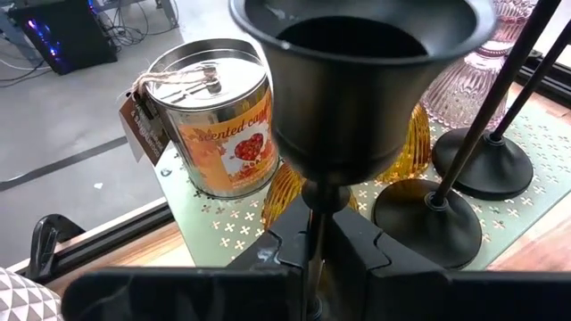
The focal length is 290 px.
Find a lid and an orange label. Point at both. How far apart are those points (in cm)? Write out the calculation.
Lid: pixel (223, 72), depth ≈ 18.4 cm
Orange label: pixel (230, 147), depth ≈ 18.2 cm
Offset in the image plane ≈ 4.8 cm
Depth offset = 18.4 - 18.2 = 0.2 cm
Distance = sqrt(offset in the image plane^2 + depth offset^2) = sqrt(4.8^2 + 0.2^2) = 4.8 cm
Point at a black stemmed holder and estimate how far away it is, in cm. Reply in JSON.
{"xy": [423, 214], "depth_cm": 18.9}
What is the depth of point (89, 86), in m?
2.267
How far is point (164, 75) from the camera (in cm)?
17.6
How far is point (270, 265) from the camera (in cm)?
5.9
